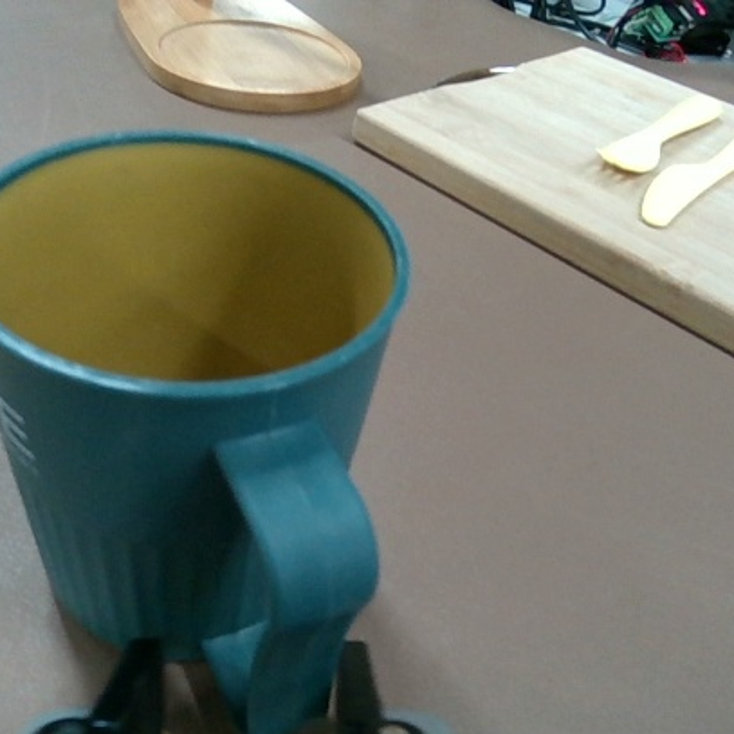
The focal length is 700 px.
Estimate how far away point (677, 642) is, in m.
0.189
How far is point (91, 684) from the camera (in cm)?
16.5
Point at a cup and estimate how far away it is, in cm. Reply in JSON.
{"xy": [179, 298], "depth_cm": 16.7}
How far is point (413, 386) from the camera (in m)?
0.250
